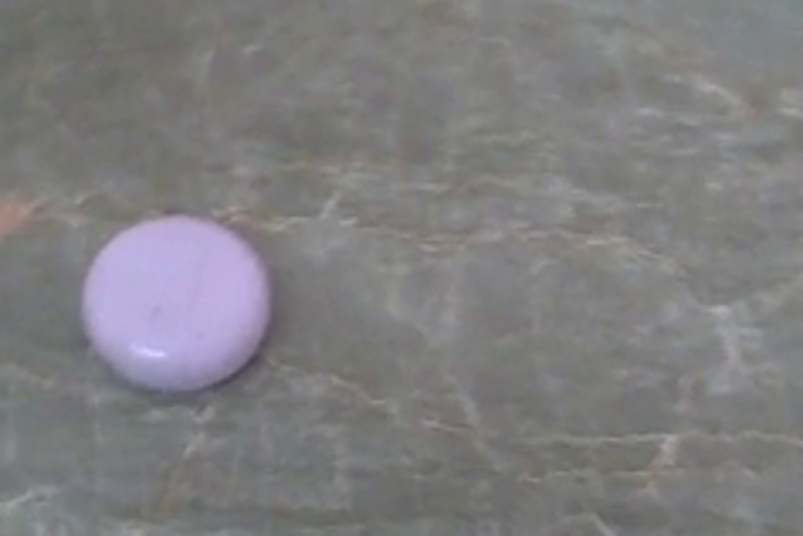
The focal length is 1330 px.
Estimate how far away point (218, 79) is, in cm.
39.8
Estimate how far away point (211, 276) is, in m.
0.348
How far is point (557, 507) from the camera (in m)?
0.346
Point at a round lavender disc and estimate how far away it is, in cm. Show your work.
Pixel: (174, 300)
Endpoints: (83, 305), (269, 305)
Size in the image = 269 - 83 = 186 px
Actual size ≈ 4.8 cm
Distance from the camera = focal length · actual size / size in the image = 1330 · 4.8 / 186 = 34.3 cm
